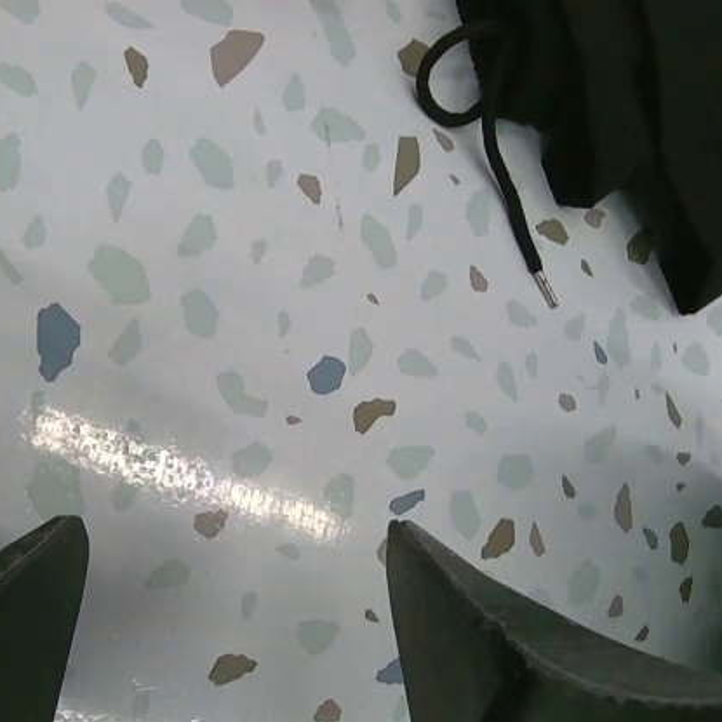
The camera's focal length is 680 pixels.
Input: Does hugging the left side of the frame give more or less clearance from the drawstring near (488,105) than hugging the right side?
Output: more
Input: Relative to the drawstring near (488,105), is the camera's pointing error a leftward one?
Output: yes
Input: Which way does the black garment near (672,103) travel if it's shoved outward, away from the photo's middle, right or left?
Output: right
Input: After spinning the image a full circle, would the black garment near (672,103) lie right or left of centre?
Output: right
